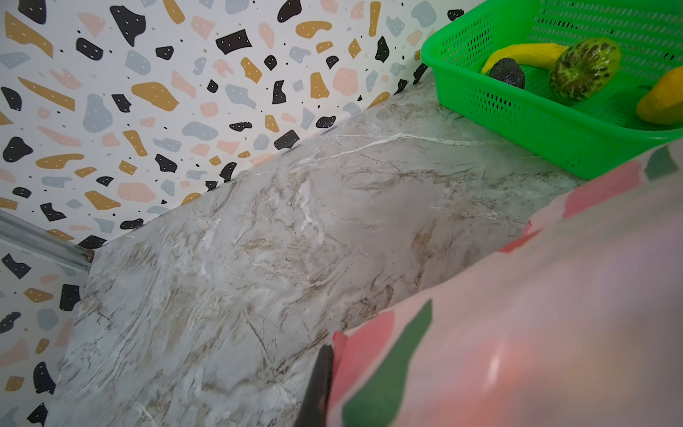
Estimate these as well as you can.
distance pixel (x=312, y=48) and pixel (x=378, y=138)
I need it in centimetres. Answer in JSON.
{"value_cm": 19.6}
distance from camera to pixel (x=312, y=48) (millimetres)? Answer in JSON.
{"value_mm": 440}
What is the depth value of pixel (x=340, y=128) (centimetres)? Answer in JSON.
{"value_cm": 50.8}
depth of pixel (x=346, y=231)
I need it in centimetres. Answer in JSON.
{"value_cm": 37.3}
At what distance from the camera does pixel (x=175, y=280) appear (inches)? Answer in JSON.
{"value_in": 16.1}
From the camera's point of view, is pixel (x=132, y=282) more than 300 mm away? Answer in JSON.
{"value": true}
